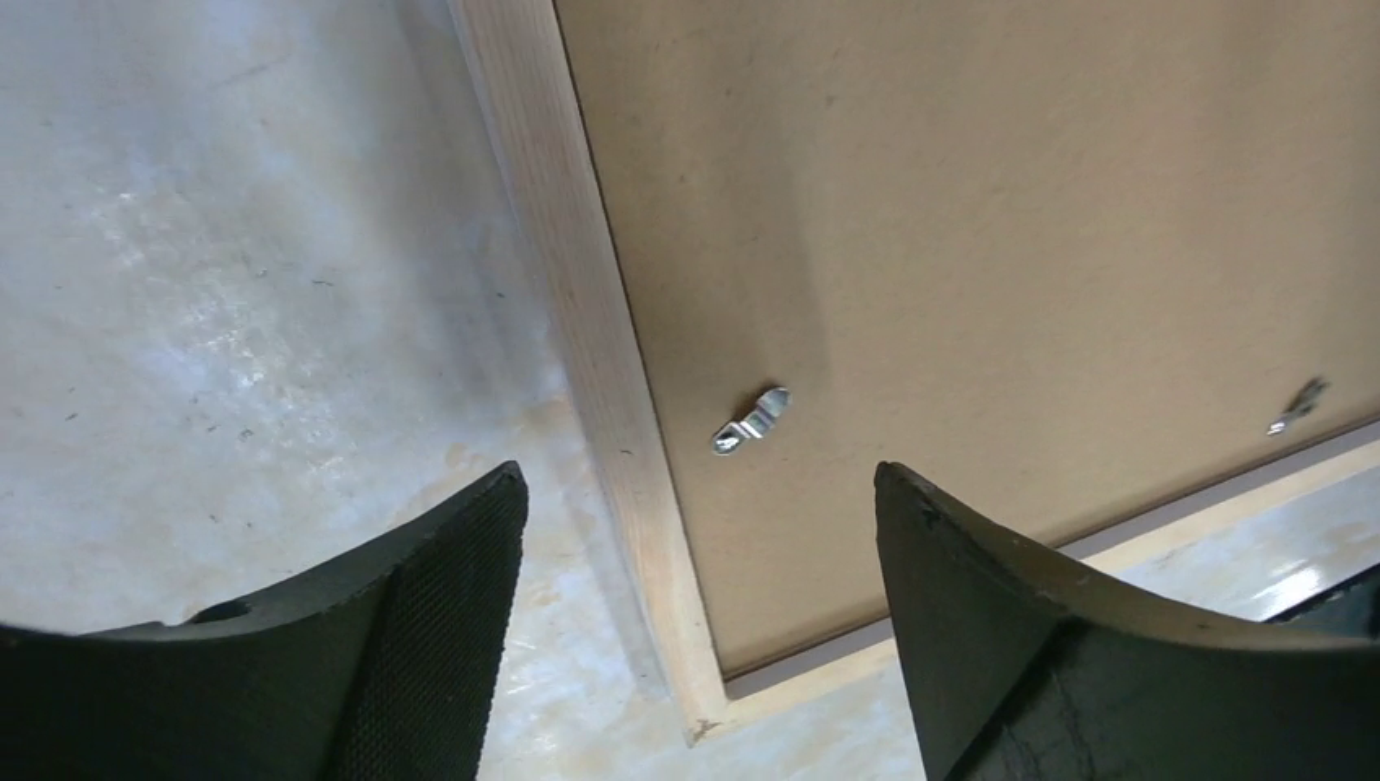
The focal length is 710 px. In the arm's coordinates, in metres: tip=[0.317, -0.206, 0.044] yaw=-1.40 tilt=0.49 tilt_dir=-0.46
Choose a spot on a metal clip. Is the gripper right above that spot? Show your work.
Metal clip: pixel (751, 423)
Going straight down, the gripper lands at: (665, 416)
Offset right in the picture: about 0.023 m
Offset up in the picture: about -0.006 m
Picture right, in the arm's axes = (cos(yaw), sin(yaw)) = (cos(-1.40), sin(-1.40)) = (0.170, -0.985)
Picture up, in the arm's axes = (-sin(yaw), cos(yaw)) = (0.985, 0.170)
Move = offset right * picture right + offset up * picture up = 0.023 * (0.170, -0.985) + (-0.006) * (0.985, 0.170) = (-0.002, -0.024) m
New position = tip + move = (0.317, -0.206) + (-0.002, -0.024) = (0.315, -0.230) m
Length of the move = sqrt((-0.002)^2 + (-0.024)^2) = 0.024 m
Lined up (within 0.02 m)? 0.024 >= 0.02, so no
